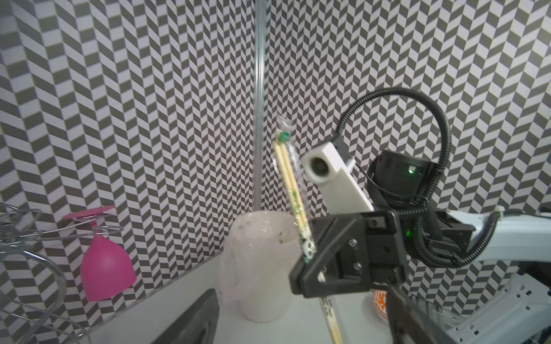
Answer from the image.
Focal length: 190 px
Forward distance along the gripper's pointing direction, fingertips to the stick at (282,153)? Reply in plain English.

The approach-axis offset between the TCP and the stick at (282,153) is 2.9 inches.

